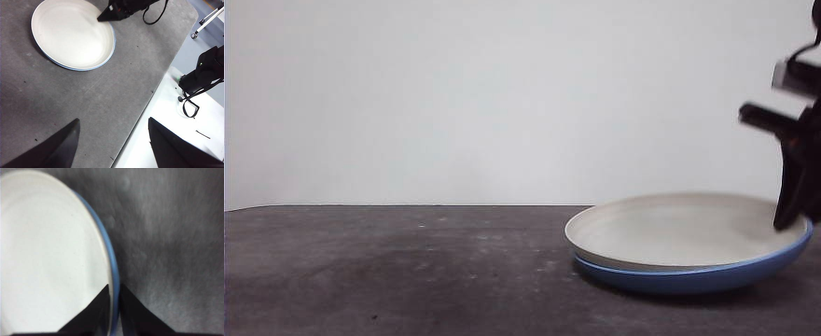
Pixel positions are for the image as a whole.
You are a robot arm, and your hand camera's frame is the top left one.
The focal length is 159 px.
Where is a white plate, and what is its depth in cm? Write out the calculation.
Position in the image: (69, 33)
Edge pixels: (33, 35), (114, 35)
Size in the image = 114 - 33 = 81 px
Real size ~ 21.1 cm
Depth = focal length * real size / size in the image = 159 * 21.1 / 81 = 41.4 cm
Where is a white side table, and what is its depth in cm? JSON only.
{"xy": [158, 108], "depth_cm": 45.2}
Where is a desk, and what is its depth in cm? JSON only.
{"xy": [105, 91], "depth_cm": 40.6}
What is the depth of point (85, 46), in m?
0.432
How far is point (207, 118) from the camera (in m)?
0.518
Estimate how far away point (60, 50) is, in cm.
39.2
